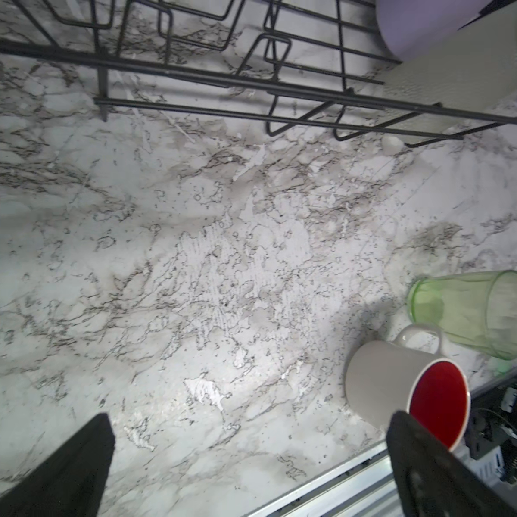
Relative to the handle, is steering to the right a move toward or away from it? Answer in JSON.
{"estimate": "toward"}
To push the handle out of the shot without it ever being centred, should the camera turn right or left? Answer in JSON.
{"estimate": "left"}
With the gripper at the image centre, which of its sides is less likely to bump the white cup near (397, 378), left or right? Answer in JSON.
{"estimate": "left"}
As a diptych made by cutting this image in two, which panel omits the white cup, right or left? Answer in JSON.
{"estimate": "left"}
